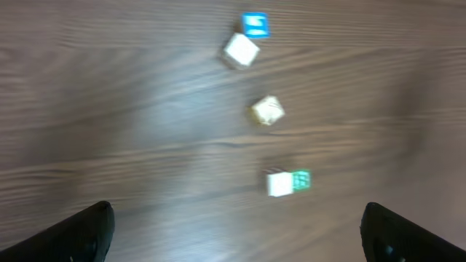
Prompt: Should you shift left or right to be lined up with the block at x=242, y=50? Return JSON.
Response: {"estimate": "right"}

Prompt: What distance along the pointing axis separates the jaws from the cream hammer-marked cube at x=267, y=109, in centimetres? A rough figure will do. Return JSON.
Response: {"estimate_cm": 22}

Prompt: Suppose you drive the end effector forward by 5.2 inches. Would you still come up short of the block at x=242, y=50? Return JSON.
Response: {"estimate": true}

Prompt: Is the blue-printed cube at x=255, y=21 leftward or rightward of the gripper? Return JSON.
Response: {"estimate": "right"}

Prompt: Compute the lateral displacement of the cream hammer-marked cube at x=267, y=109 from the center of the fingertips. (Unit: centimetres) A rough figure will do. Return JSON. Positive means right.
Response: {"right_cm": 4}

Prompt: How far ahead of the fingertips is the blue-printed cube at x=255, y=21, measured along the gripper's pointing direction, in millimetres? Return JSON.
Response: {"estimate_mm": 253}

